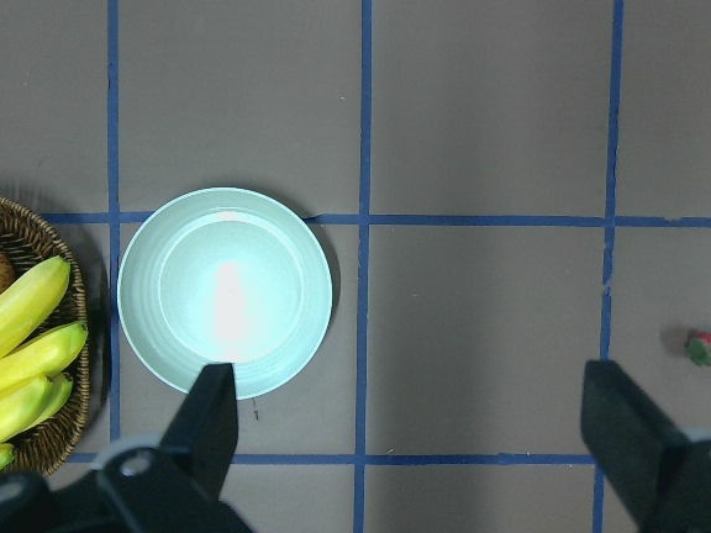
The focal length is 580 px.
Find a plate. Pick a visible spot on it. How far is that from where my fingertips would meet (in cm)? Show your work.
Where the fingertips would meet: pixel (408, 375), depth ≈ 15.9 cm
Plate: pixel (226, 280), depth ≈ 54.5 cm
Forward = object depth - fingertip depth = 54.5 - 15.9 = 38.6 cm
Right of the fingertips ≈ -14.4 cm
Down from the fingertips ≈ 0.5 cm
Distance = √(forward² + right² + down²) = √(38.6² + (-14.4)² + 0.5²) = 41.2 cm
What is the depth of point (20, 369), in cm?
47.5
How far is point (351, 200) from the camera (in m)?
0.547
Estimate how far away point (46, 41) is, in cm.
53.2
